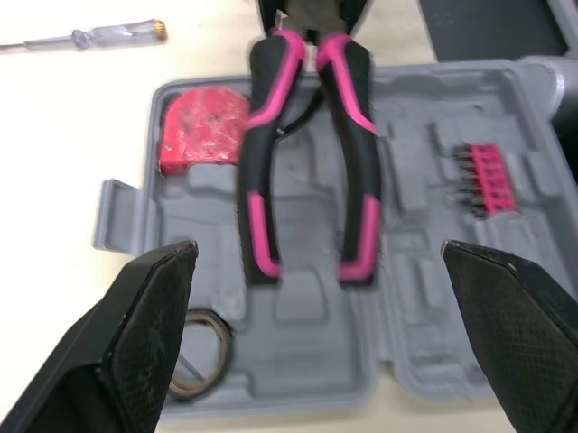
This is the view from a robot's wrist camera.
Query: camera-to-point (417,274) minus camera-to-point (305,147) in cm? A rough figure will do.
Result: -3 cm
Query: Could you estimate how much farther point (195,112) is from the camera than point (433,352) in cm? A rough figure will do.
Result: 4 cm
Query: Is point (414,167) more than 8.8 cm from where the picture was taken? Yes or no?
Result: yes
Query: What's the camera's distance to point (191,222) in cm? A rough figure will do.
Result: 21 cm
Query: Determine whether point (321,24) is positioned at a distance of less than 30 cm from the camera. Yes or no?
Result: yes
